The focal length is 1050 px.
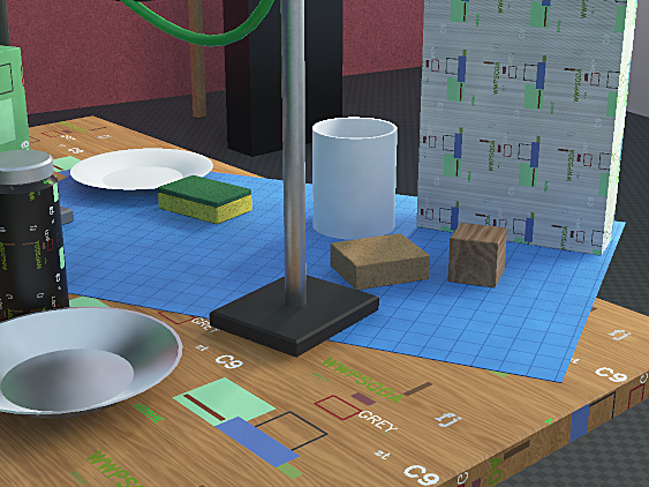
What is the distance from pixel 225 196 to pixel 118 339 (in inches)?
12.37

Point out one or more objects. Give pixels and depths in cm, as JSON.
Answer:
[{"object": "mug", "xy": [354, 177], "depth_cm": 103.5}, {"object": "box", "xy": [379, 261], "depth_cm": 93.9}, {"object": "jar", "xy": [23, 233], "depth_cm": 82.7}]

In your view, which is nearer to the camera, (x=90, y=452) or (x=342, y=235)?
(x=90, y=452)

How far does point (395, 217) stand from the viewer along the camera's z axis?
1121mm

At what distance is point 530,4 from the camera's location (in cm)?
96.7

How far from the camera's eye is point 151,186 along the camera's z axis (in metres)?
1.21

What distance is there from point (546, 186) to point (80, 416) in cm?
51.2

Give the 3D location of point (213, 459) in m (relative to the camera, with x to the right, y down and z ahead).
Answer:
(-0.072, 0.141, 0.682)

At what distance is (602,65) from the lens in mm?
958

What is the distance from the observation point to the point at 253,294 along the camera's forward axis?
0.89 metres

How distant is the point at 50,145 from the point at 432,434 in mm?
849

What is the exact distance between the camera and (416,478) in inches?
26.15

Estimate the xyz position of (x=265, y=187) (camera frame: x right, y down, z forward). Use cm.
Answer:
(-6.9, -6.5, 121.8)

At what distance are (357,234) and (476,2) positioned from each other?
0.25 m

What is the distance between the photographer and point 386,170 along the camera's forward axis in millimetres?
1047

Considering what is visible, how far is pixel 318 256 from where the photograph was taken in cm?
101.5
